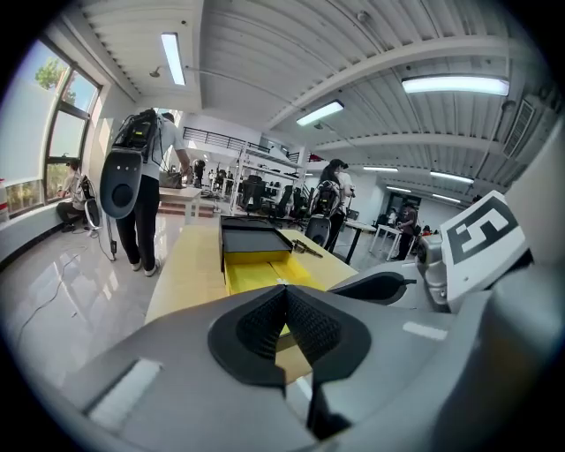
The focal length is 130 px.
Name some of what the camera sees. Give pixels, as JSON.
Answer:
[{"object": "box", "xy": [251, 236]}]

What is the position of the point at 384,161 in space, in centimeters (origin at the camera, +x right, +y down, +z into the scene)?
(1697.8, -1100.8, 1842.9)

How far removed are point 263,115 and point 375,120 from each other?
13775mm

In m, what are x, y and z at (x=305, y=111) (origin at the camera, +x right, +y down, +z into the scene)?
(2.384, -13.211, 12.612)

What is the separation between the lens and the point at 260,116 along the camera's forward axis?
1461.7cm

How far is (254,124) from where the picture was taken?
54.318 ft

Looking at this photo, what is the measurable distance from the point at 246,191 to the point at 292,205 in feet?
22.68

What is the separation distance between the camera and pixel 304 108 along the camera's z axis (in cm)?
1206.5

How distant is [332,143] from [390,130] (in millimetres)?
8783

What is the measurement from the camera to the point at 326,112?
1064.7 cm

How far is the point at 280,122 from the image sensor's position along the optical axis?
15.15m

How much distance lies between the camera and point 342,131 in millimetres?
15034

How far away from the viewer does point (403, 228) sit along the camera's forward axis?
600.72 inches

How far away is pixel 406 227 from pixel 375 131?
13533mm

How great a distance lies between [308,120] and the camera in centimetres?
1268.2
